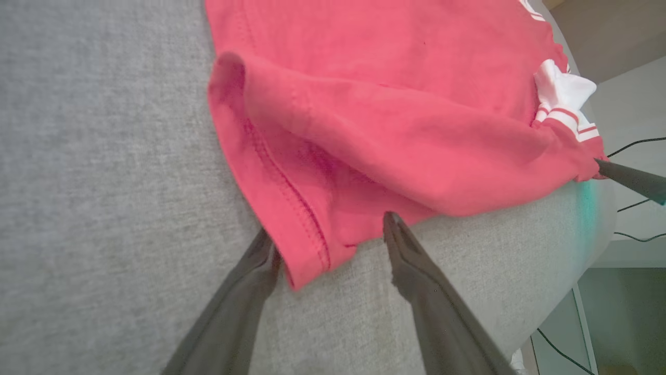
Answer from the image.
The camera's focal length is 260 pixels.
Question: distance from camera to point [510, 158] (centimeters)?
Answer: 16.0

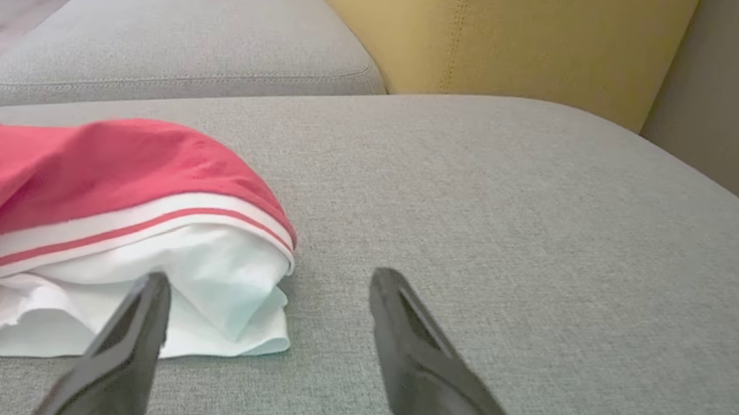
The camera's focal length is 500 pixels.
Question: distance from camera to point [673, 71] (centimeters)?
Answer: 71.2

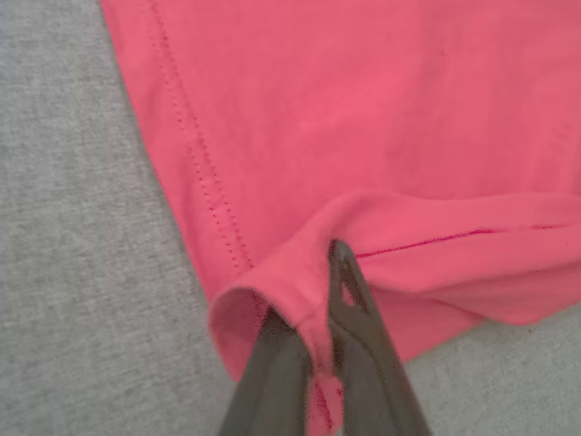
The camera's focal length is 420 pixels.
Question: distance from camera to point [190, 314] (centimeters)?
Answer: 12.1

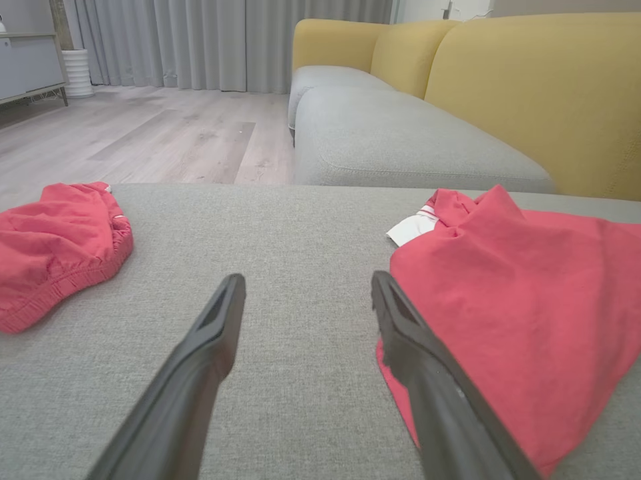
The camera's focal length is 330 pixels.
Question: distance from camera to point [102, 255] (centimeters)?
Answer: 25.3

